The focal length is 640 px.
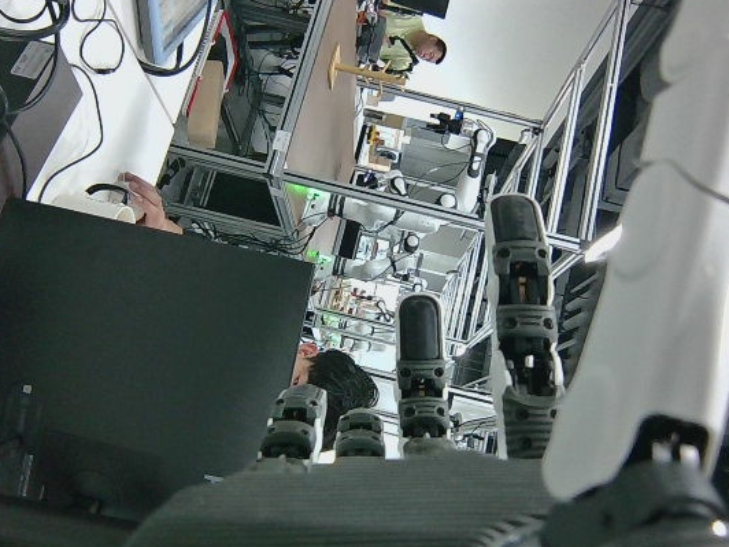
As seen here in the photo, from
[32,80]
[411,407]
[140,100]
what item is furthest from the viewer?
[140,100]

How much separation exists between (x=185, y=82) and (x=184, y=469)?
2.872ft

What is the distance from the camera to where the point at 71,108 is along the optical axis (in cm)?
76.0

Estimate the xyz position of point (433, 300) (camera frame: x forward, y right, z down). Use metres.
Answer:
(0.248, 0.027, 0.011)

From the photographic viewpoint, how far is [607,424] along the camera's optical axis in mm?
76

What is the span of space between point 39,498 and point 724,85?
681mm

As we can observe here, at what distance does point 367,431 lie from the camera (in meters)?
0.216

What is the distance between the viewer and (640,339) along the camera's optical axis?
0.245ft

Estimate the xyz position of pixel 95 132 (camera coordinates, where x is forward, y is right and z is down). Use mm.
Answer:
(962, -400, -210)

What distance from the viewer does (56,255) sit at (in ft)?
2.039

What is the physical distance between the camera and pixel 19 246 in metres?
0.623

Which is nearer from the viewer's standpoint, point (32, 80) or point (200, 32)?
point (32, 80)

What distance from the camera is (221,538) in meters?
0.077

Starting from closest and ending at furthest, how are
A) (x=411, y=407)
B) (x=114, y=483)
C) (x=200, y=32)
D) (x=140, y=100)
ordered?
(x=411, y=407) < (x=114, y=483) < (x=140, y=100) < (x=200, y=32)

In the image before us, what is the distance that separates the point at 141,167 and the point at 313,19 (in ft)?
5.219

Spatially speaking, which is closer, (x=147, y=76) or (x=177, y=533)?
(x=177, y=533)

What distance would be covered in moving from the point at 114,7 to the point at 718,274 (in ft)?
3.412

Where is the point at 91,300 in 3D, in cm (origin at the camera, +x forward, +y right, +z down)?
(61.7, -26.3, 2.7)

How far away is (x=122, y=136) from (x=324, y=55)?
1745 mm

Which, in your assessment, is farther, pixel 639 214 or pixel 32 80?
pixel 32 80

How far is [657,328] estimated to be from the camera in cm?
7.4

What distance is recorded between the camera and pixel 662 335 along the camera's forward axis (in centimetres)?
7.3

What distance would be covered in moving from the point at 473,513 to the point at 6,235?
0.655 meters
